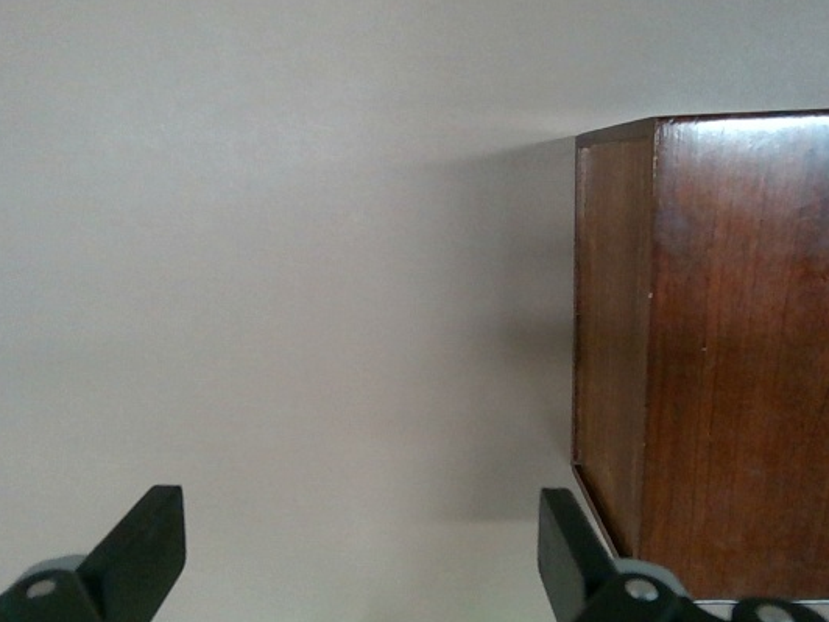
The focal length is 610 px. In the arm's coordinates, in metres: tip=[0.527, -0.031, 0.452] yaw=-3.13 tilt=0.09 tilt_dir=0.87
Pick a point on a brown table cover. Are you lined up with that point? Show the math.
Brown table cover: at (769, 364)
Spot straight below the gripper: (415, 283)
Gap right in the picture ≈ 0.242 m
Gap up in the picture ≈ -0.027 m
Picture right, in the arm's axes = (cos(yaw), sin(yaw)) = (cos(-3.13), sin(-3.13)) = (-1.000, -0.012)
Picture up, in the arm's axes = (-sin(yaw), cos(yaw)) = (0.012, -1.000)
Move = gap right × picture right + gap up × picture up = 0.242 × (-1.000, -0.012) + (-0.027) × (0.012, -1.000) = (-0.242, 0.024) m
Target = tip + move = (0.527, -0.031) + (-0.242, 0.024) = (0.285, -0.007) m
Distance to move = √((-0.242)² + 0.024²) = 0.243 m
Lined up (within 0.02 m)? 0.243 ≥ 0.02, so no
